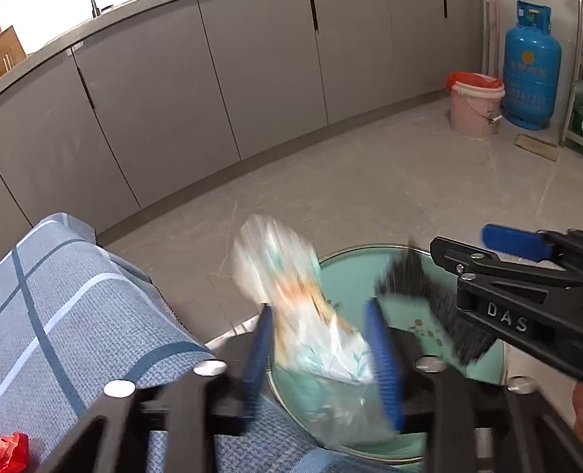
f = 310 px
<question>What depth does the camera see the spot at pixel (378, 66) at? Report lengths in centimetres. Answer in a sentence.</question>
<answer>From the look of it, the spot at pixel (378, 66) is 118 centimetres from the camera.</answer>
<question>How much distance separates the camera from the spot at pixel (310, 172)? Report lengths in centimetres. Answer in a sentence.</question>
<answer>The distance between the lens and the spot at pixel (310, 172) is 115 centimetres.</answer>
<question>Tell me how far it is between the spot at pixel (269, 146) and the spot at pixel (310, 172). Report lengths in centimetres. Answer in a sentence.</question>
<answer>Going straight from the spot at pixel (269, 146) to the spot at pixel (310, 172) covers 20 centimetres.</answer>
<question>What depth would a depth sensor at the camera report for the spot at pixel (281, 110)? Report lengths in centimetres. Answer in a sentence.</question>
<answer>The scene depth at the spot at pixel (281, 110) is 111 centimetres.</answer>
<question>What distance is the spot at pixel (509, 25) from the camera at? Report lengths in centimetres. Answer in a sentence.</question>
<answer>The estimated depth of the spot at pixel (509, 25) from the camera is 111 centimetres.</answer>
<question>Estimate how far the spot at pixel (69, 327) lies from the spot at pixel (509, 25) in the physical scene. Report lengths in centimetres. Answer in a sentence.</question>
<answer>Measured in 3D, the distance from the spot at pixel (509, 25) to the spot at pixel (69, 327) is 209 centimetres.</answer>
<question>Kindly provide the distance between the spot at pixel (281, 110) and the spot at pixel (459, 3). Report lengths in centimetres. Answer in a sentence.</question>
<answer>The direct distance between the spot at pixel (281, 110) and the spot at pixel (459, 3) works out to 120 centimetres.</answer>
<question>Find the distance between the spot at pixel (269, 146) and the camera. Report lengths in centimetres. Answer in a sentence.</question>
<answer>The spot at pixel (269, 146) has a depth from the camera of 118 centimetres.</answer>
